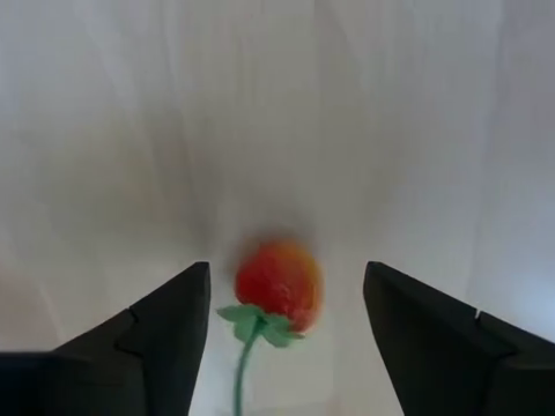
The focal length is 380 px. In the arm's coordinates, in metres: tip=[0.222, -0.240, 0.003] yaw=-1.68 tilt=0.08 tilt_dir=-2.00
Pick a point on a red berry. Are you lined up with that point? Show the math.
Red berry: at (278, 283)
Spot straight below the gripper: (278, 277)
Gap right in the picture ≈ -0.001 m
Gap up in the picture ≈ -0.001 m
Picture right, in the arm's axes = (cos(yaw), sin(yaw)) = (cos(-1.68), sin(-1.68)) = (-0.109, -0.994)
Picture up, in the arm's axes = (-sin(yaw), cos(yaw)) = (0.994, -0.109)
Move = gap right × picture right + gap up × picture up = -0.001 × (-0.109, -0.994) + (-0.001) × (0.994, -0.109) = (-0.001, 0.001) m
New position = tip + move = (0.222, -0.240) + (-0.001, 0.001) = (0.221, -0.239) m
Distance to move = √((-0.001)² + 0.001²) = 0.001 m
Lined up (within 0.02 m)? 0.001 < 0.02, so yes
